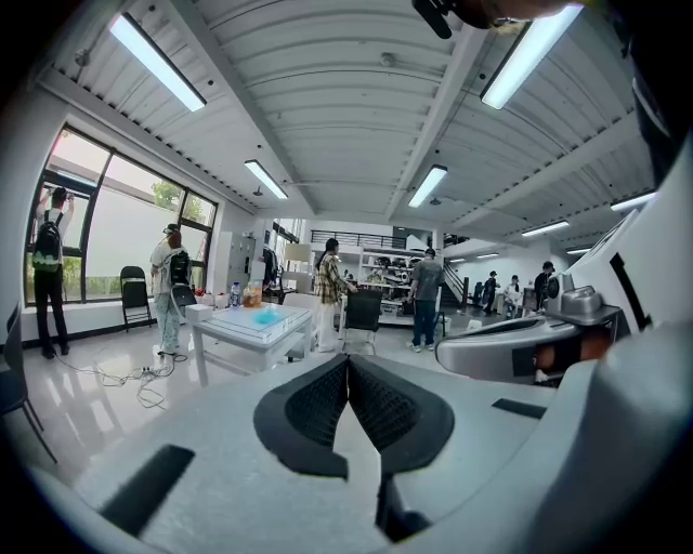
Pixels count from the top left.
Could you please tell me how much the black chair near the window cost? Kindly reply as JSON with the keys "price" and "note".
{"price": null, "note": "The photo can't show what the chair cost."}
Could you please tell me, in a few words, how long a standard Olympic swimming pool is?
50 metres long.
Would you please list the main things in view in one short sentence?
There are several people, a white table, black chairs, shelves, windows, ceiling lights, cables on the floor and a gripper with black fingers.
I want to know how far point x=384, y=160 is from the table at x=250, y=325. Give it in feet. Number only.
8.8
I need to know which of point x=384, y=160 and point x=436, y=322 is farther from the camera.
point x=436, y=322
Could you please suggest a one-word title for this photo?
Workshop
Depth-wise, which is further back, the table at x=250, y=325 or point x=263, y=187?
point x=263, y=187
